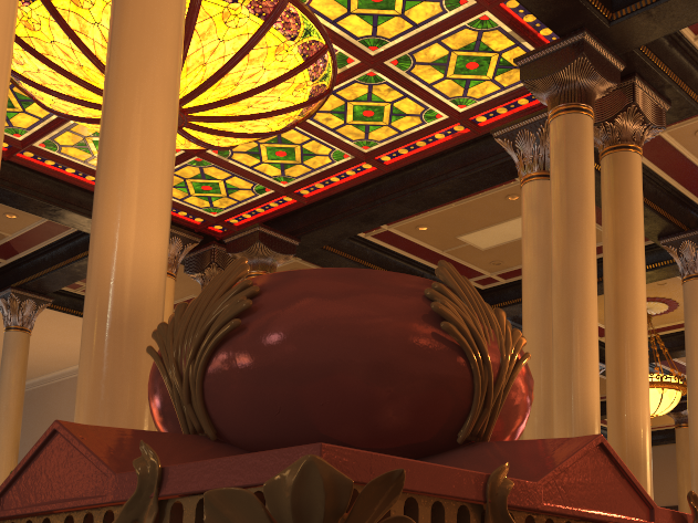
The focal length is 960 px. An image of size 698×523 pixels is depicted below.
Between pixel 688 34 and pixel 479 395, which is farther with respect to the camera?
pixel 688 34

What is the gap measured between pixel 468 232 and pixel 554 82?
4520mm

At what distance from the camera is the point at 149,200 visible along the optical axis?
4.50 m

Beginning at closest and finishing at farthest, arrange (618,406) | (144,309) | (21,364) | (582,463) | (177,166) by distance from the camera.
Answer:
1. (582,463)
2. (144,309)
3. (618,406)
4. (177,166)
5. (21,364)

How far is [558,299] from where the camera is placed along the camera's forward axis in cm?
738

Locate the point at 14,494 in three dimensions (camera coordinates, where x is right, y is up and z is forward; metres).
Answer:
(-0.20, -0.14, 0.59)

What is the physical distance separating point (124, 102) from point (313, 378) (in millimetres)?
4224

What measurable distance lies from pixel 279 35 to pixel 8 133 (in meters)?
3.63

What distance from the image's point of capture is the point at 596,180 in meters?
10.2

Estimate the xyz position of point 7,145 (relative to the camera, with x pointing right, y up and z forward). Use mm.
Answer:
(-3550, 1161, 10512)

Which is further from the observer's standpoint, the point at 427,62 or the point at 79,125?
the point at 79,125

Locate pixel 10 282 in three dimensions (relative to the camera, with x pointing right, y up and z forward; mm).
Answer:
(-4740, -328, 13906)

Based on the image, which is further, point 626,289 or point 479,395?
point 626,289

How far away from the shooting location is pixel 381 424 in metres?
0.62

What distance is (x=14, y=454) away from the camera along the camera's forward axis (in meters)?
13.2

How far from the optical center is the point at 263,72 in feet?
27.4

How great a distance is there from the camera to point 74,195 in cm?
1135

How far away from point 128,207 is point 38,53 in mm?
4314

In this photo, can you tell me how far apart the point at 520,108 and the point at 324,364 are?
30.1ft

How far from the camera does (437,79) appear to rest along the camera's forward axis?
9.08m

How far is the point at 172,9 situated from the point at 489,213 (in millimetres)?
7413

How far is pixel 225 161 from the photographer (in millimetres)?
10688

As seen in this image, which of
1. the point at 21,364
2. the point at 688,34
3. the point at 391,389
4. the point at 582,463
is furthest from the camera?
the point at 21,364
